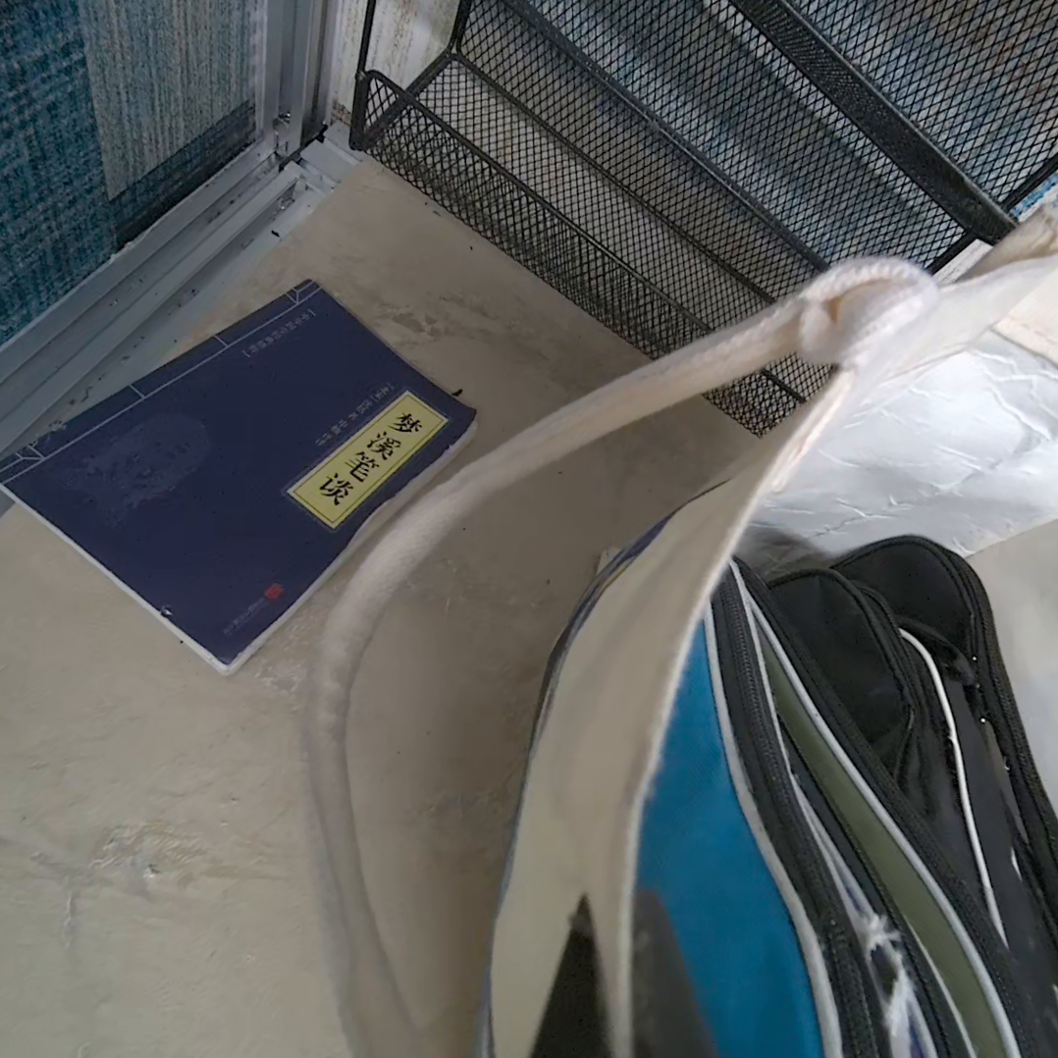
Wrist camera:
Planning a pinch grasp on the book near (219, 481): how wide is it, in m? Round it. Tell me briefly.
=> To fit around the book near (219, 481), the fingers should spread 0.19 meters.
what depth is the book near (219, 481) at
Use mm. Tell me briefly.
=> The estimated depth of the book near (219, 481) from the camera is 333 millimeters.
